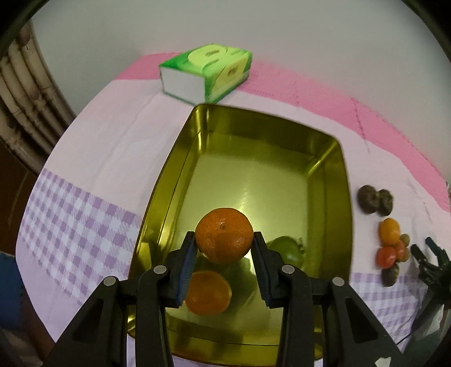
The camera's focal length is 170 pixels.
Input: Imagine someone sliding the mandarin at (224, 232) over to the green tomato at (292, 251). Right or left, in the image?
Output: Right
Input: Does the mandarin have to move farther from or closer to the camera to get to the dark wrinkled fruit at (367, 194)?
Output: Farther
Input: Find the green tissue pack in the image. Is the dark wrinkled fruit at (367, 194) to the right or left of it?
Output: Right
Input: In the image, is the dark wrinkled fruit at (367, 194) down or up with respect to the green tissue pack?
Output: Down
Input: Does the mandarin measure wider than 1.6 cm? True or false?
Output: True
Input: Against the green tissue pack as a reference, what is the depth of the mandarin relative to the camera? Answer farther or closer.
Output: Closer
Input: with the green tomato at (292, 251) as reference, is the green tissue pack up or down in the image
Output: Up
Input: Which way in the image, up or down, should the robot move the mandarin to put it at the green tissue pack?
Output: Up
